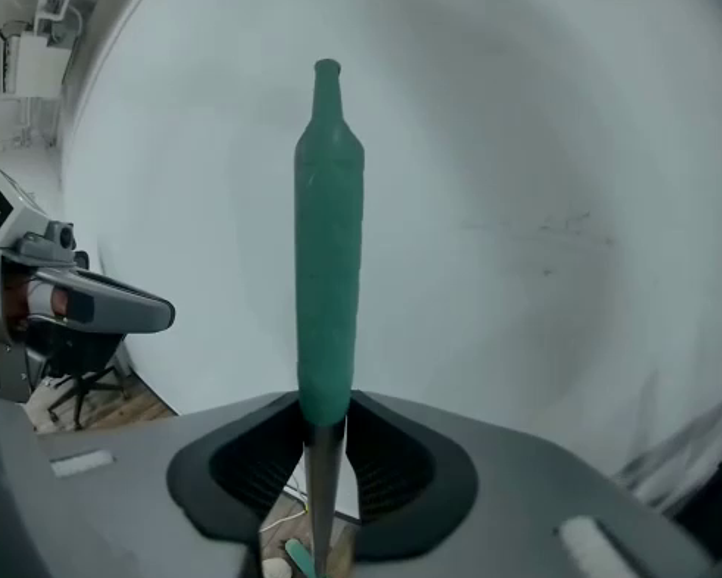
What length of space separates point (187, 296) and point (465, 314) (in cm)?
56.1

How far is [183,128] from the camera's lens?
30.0 cm

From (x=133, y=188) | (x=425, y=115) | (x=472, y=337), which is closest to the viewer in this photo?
(x=425, y=115)

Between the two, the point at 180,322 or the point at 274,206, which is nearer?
the point at 274,206

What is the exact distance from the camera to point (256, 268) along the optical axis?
0.338 metres

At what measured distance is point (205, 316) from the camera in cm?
42.8

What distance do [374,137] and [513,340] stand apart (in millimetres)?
296

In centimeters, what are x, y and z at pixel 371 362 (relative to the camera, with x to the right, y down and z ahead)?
(1.7, 11.0, 32.5)

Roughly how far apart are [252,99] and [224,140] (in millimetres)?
83

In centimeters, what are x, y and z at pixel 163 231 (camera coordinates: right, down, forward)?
(-46.1, -13.9, 39.7)

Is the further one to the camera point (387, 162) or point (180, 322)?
point (180, 322)

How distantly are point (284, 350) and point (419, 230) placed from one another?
299 millimetres

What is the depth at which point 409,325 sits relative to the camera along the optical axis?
29.0 centimetres

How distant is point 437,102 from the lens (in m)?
0.199

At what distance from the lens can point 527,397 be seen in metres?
0.265

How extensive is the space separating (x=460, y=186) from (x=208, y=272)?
1.478 feet

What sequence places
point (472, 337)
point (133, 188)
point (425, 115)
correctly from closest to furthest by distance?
point (425, 115) → point (472, 337) → point (133, 188)

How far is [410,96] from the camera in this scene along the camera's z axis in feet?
0.670

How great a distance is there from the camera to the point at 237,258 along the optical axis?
0.345 m

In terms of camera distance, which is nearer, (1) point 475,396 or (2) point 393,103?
(2) point 393,103

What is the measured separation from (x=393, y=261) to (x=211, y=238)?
33.3 cm

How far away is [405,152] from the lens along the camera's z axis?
22.8 cm

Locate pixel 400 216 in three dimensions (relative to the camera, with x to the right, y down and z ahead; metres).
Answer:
(0.047, -0.083, 0.253)
